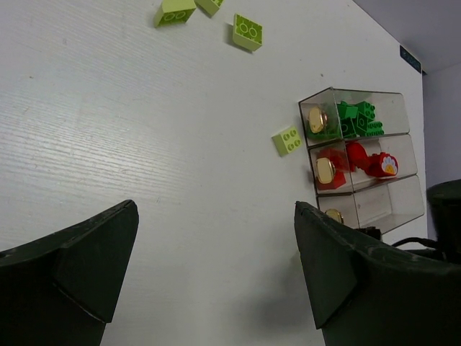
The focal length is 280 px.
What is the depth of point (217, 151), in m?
0.371
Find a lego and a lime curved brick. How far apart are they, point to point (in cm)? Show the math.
Lego: pixel (173, 11), depth ≈ 32.4 cm
Lime curved brick: pixel (247, 36), depth ≈ 40.0 cm
Difference in the image plane ≈ 9.1 cm
Depth difference = 40.0 - 32.4 = 7.6 cm
Straight-line distance = √(difference in the image plane² + depth difference²) = √(9.1² + 7.6²) = 11.9 cm
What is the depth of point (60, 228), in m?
0.267
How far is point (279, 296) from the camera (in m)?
0.397
